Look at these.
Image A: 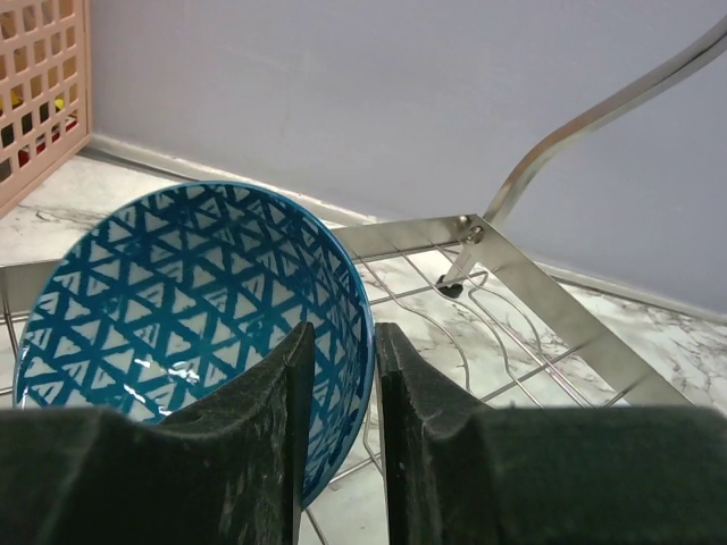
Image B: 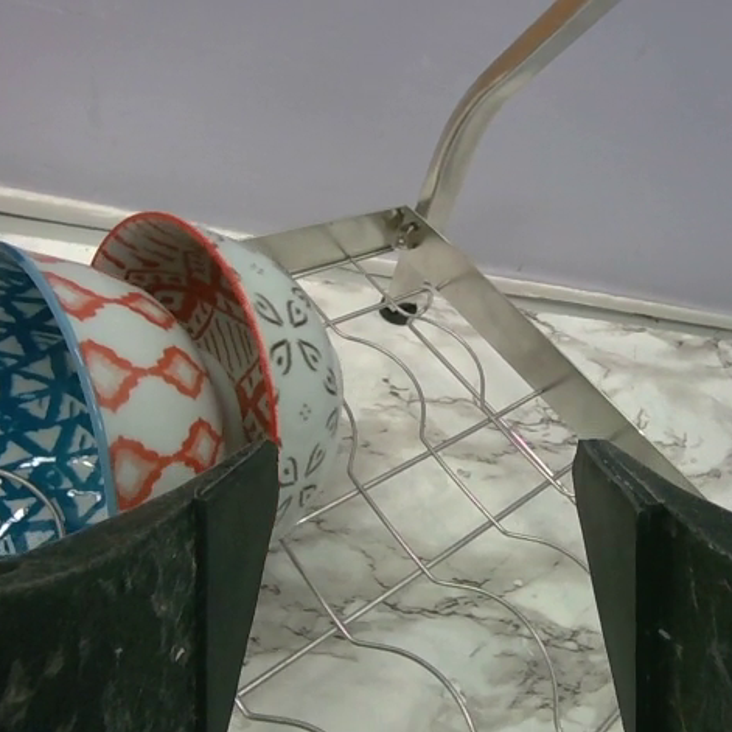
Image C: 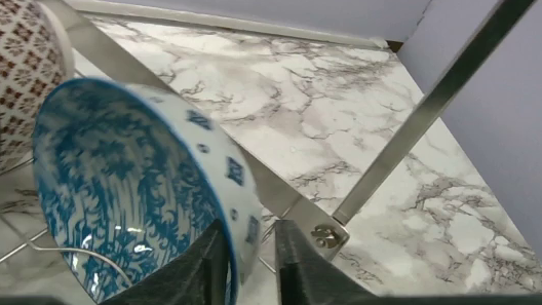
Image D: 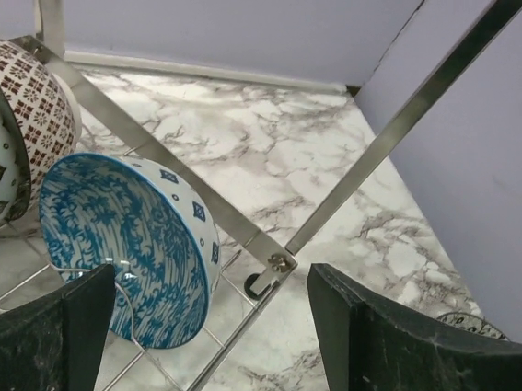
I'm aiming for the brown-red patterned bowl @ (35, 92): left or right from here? left
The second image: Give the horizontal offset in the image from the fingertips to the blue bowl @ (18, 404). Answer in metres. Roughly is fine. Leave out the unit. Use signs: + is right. -0.14
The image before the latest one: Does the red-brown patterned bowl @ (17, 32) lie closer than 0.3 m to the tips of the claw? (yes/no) yes
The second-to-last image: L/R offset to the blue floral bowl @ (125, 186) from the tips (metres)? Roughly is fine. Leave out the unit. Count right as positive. -0.06
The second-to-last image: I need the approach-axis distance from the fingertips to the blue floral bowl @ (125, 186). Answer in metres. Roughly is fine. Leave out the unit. 0.04
